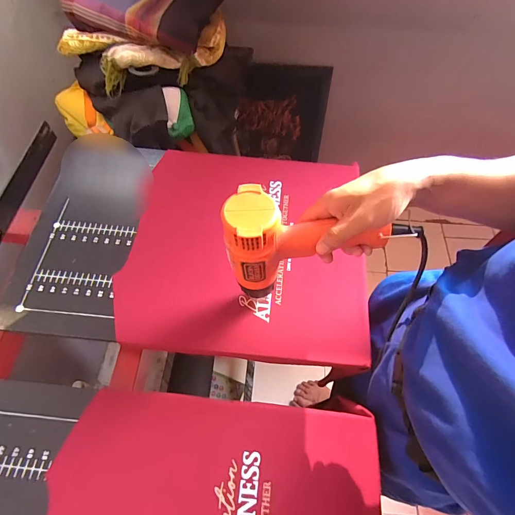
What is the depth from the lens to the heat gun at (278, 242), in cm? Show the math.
Edge pixels: (244, 293), (421, 227)
Physical size across the line of sight ~ 23.0 cm
Size in the image = sqrt((421 - 244)**2 + (293 - 227)**2) = 189 px
Focal length ~ 330 px
Distance from the camera = focal length * physical size / size in the image = 330 * 23.0 / 189 = 40.2 cm
